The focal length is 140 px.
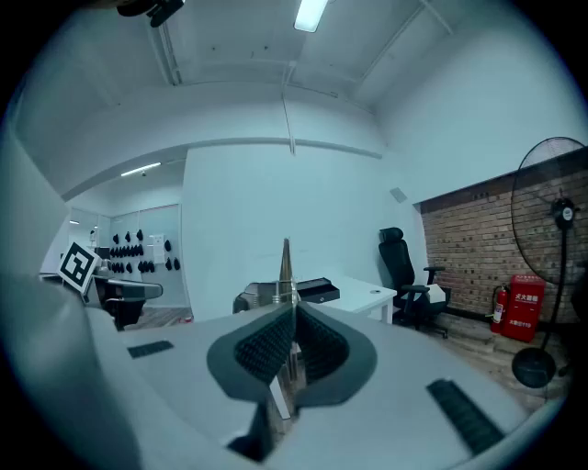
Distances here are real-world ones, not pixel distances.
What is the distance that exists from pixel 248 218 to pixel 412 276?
1.885 metres

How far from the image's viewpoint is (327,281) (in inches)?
37.66

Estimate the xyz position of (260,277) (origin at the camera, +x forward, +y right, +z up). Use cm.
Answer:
(110.4, -29.6, -35.4)

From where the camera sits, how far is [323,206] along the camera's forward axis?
132.0cm

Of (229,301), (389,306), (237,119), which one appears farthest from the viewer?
(237,119)

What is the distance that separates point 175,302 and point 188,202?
310.0cm

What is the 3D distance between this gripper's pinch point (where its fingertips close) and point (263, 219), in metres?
1.103

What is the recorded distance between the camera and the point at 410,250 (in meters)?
1.501

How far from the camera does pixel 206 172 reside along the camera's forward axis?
1.066 m

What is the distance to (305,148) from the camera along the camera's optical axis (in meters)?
1.344

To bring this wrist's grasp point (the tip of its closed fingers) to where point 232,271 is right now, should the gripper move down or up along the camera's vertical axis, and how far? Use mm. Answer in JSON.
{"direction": "down", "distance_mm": 242}

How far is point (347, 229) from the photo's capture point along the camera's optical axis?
1364 millimetres

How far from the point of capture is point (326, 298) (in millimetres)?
753

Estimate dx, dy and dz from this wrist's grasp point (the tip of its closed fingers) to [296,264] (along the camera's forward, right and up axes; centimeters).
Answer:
(108.5, 0.8, -20.7)

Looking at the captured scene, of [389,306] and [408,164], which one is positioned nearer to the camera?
[389,306]

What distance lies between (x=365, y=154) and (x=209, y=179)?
6.029 ft

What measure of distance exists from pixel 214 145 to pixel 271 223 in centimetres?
97.6

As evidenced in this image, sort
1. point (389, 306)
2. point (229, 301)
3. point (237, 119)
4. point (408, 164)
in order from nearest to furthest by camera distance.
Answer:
point (389, 306) < point (229, 301) < point (237, 119) < point (408, 164)

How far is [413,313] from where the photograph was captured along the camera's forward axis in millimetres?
984

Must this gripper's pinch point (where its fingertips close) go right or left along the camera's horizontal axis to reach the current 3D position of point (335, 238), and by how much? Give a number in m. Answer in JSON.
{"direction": "right", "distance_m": 0.392}

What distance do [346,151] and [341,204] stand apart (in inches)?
28.71

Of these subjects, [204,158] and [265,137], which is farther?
[265,137]

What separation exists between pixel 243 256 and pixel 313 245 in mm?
615

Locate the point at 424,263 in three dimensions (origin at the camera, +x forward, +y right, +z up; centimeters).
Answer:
(146.6, 173.0, -39.1)

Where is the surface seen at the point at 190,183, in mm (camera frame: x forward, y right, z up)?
(1022, -942, 465)

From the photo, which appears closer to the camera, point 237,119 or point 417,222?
point 237,119

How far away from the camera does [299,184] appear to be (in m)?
1.278
